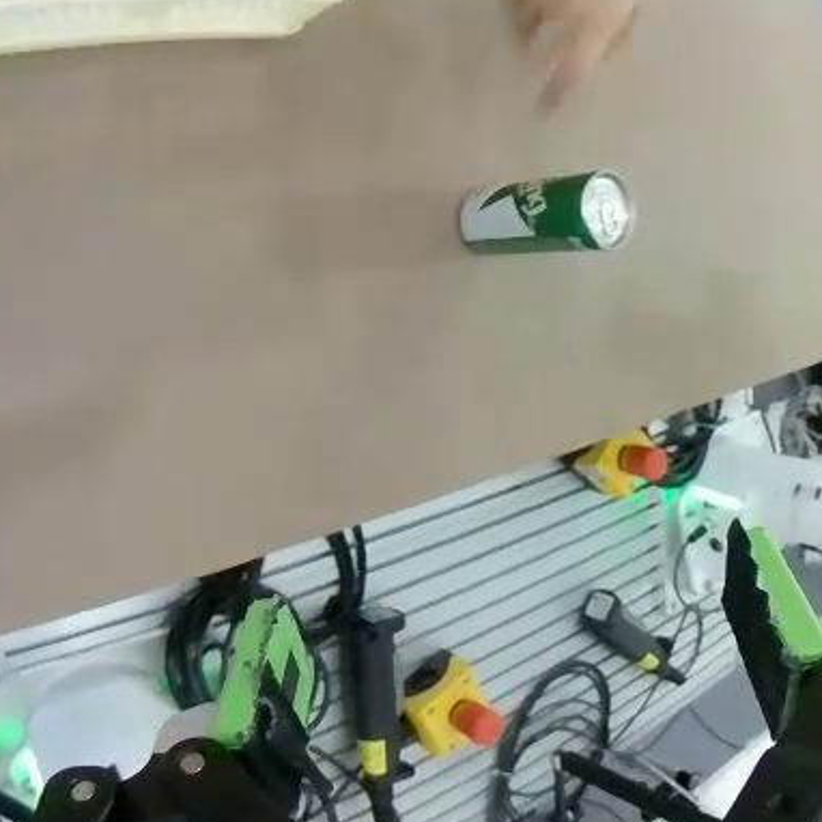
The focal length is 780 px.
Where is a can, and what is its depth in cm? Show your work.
Location: (558, 214)
Edge pixels: (546, 178), (548, 249)
Size in the image = √((548 − 546)² + (249 − 178)²) = 71 px
Actual size ≈ 4.9 cm
Distance = focal length × actual size ÷ size in the image = 780 × 4.9 ÷ 71 = 53.8 cm
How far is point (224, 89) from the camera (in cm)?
45.5
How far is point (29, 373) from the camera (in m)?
0.40
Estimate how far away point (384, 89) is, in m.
0.53
